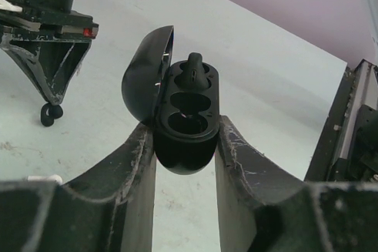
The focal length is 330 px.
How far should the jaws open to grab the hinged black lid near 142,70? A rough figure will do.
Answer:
roughly 14 millimetres
